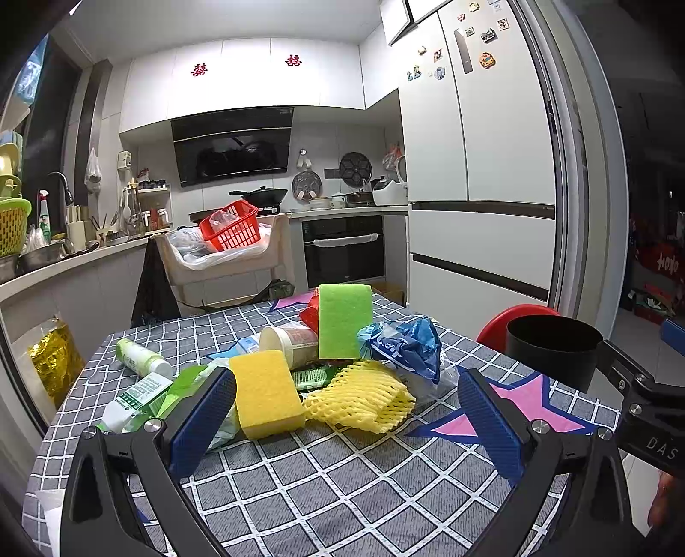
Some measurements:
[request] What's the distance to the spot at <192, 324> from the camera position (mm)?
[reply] 569 millimetres
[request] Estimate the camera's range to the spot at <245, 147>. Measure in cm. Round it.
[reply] 168 centimetres
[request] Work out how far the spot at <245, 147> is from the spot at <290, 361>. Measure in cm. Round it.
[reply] 191 centimetres
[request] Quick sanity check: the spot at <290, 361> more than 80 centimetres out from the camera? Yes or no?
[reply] no
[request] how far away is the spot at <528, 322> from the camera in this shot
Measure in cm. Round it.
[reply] 48 centimetres
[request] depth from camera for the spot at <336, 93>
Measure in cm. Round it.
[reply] 157 centimetres
